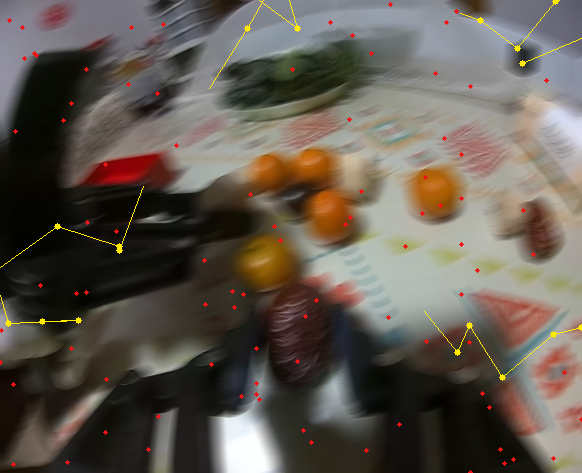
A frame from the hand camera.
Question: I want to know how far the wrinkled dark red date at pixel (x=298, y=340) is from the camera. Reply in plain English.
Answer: 10.1 cm.

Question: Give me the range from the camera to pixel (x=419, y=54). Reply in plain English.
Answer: Somewhere near 28.3 cm.

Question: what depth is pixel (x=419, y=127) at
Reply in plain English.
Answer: It's about 23.9 cm away.

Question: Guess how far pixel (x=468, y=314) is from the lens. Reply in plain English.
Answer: 11.6 cm from the camera.

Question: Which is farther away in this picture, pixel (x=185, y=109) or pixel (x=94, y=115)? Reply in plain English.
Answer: The more distant is pixel (x=94, y=115).

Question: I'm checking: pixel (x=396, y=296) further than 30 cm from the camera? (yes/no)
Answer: no

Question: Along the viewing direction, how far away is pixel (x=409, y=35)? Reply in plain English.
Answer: Its depth is about 28.4 cm.

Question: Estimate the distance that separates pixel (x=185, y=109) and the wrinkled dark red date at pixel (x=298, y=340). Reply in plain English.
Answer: approx 55.9 cm

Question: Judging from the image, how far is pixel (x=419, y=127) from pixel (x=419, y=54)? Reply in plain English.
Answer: My estimate is 17.2 cm.

